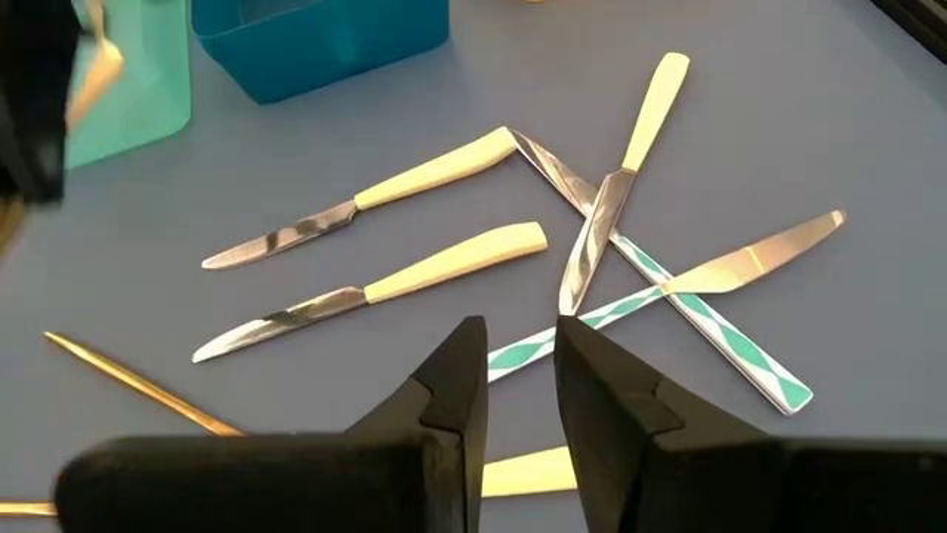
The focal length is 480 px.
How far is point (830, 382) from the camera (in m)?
0.231
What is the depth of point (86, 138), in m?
0.354
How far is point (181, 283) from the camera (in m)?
0.307
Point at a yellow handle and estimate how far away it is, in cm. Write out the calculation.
Pixel: (511, 242)
Edges: (364, 288), (542, 232)
Apparent span = sqrt((542 - 364)^2 + (288 - 232)^2) = 187 px
True span ≈ 10.8 cm
Distance = focal length * true span / apparent span = 480 * 10.8 / 187 = 27.7 cm
